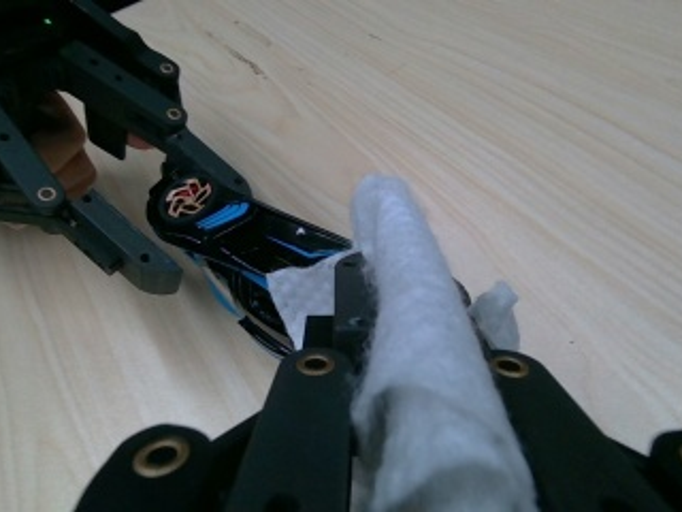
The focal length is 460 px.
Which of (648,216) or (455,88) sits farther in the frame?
(455,88)

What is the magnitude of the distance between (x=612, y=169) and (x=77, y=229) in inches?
9.11

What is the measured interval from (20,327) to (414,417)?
0.736 feet

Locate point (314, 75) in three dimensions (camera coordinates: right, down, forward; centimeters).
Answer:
(-1.8, -12.0, 30.9)

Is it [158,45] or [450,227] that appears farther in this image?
[158,45]

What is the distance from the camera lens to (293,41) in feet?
1.117

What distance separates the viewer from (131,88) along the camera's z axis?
0.179 metres

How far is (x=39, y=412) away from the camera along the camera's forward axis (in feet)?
0.621

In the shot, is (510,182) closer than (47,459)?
No

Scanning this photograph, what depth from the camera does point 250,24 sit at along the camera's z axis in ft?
1.208

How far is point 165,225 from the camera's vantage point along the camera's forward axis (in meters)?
0.176

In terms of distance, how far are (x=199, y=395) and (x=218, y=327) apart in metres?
0.030

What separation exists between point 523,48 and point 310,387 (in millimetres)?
298

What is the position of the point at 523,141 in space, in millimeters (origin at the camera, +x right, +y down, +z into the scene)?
(95, -60, 242)

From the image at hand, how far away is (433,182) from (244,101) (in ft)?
0.476

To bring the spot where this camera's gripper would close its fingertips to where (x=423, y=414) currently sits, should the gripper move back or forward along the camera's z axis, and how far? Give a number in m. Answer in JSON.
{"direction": "back", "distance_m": 0.050}

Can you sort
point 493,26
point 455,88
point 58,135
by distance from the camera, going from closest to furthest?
point 58,135, point 455,88, point 493,26

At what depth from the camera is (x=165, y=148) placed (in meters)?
0.181

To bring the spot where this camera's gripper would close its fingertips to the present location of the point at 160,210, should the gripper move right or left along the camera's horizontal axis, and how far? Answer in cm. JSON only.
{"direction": "left", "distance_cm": 7.8}

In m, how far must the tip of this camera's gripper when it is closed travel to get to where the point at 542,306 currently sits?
0.104

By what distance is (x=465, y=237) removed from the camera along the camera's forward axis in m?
0.211

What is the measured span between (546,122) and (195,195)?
0.614ft

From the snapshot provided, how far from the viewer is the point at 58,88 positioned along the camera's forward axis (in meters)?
0.185

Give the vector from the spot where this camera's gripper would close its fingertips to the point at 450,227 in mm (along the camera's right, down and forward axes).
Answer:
(43, -20, 103)

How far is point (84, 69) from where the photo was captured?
0.176 m

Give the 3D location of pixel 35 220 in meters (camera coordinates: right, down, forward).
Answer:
(-0.102, -0.012, 0.153)

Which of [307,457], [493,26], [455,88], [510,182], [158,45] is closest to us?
[307,457]
